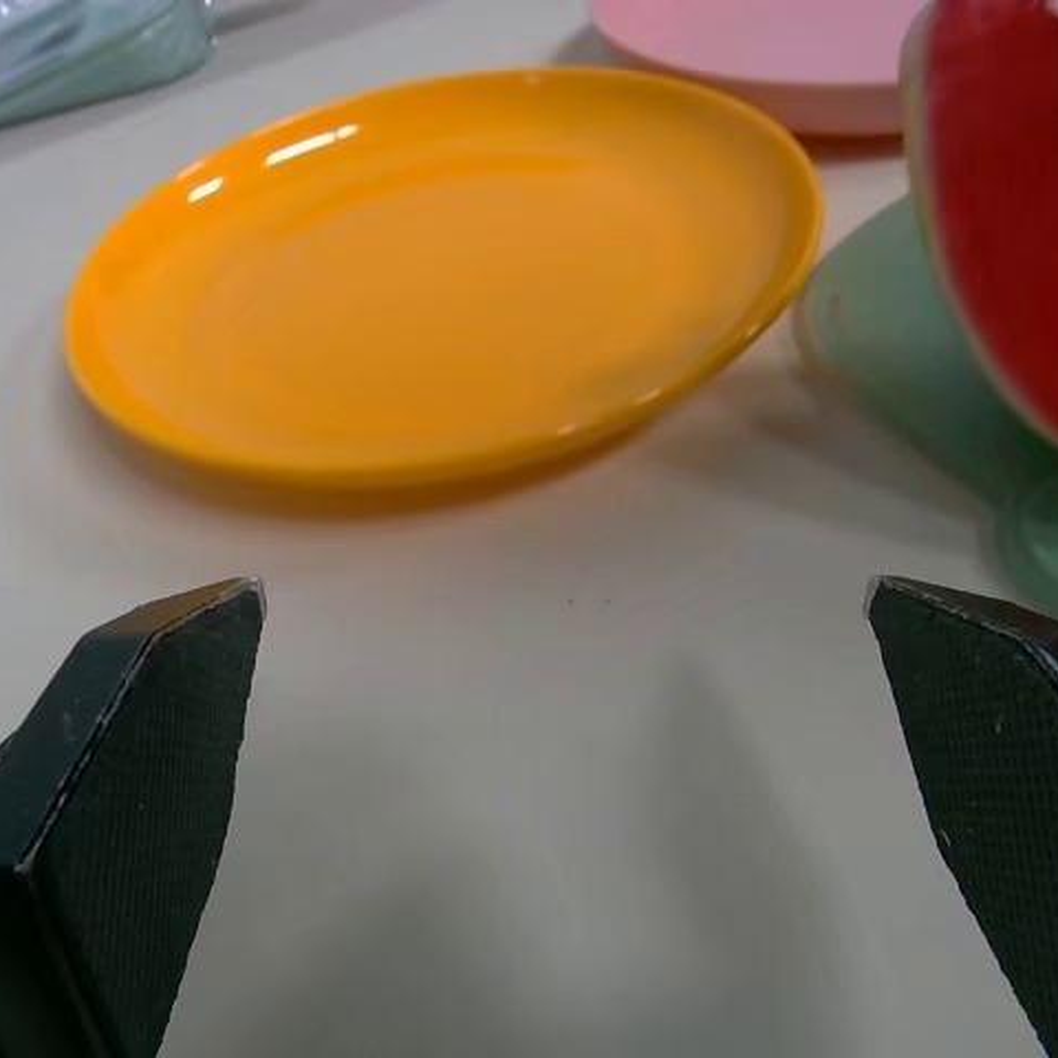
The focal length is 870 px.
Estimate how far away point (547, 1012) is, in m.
0.113
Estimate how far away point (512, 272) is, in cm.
24.7
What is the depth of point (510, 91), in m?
0.301
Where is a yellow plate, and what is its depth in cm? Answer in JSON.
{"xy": [455, 276], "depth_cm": 25.1}
